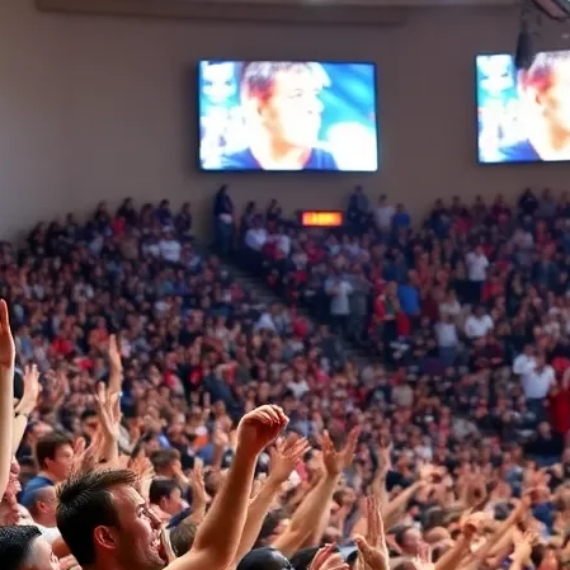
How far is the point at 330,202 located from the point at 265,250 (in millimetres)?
1636

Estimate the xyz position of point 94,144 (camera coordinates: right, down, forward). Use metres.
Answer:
(-2.70, -2.00, 23.08)

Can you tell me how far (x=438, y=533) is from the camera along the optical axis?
9242mm

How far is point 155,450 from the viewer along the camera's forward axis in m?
11.0

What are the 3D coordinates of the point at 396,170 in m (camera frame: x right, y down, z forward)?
(1.65, -1.70, 24.50)

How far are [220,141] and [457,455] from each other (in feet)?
23.4

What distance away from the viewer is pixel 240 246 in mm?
23588

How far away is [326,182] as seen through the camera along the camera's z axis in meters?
24.4

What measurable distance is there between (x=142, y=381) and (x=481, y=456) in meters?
4.08

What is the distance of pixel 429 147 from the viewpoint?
24.5 metres

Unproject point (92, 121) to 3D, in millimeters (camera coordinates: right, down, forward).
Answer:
(-2739, -2328, 23098)

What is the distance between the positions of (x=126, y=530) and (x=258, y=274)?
758 inches

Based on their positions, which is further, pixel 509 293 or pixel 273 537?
pixel 509 293

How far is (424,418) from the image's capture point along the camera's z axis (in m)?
20.4

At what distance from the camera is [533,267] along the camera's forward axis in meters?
23.2

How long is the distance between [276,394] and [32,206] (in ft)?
16.1

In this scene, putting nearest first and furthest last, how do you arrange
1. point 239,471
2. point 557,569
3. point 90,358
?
1. point 239,471
2. point 557,569
3. point 90,358

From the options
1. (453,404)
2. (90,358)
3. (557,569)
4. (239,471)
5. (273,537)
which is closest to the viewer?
(239,471)

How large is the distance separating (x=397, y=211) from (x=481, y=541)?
584 inches

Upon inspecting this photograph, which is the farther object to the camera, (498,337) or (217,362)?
(498,337)

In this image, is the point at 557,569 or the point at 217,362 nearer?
the point at 557,569

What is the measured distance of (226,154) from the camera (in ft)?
77.6

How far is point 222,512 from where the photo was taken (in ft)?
14.1
